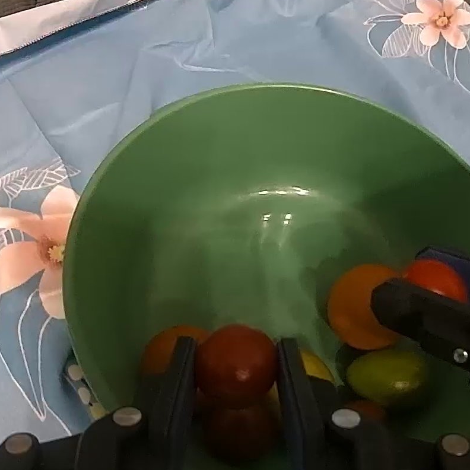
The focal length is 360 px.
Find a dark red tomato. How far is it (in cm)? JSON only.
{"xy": [234, 368], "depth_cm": 10.5}
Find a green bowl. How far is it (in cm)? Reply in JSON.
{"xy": [234, 205], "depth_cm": 21.9}
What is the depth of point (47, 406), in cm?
15.6
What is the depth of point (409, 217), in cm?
21.0
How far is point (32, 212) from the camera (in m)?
0.199
